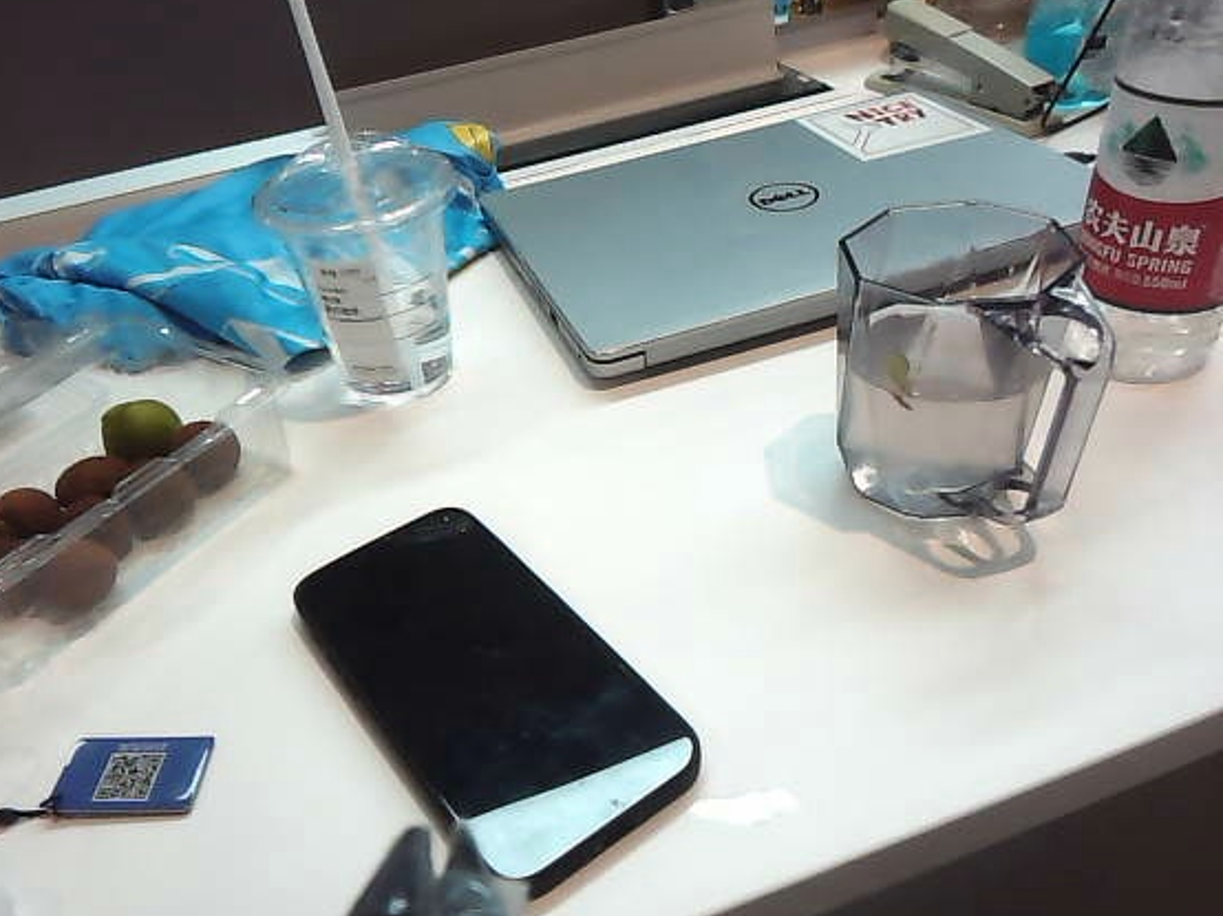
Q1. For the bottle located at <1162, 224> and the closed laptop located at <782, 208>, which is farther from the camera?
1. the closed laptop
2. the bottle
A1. 1. the closed laptop

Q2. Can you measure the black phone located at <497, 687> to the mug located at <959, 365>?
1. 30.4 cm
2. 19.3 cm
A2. 2. 19.3 cm

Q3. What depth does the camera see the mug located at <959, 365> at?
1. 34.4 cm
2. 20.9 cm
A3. 1. 34.4 cm

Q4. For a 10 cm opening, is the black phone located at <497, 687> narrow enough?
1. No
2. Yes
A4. 2. Yes

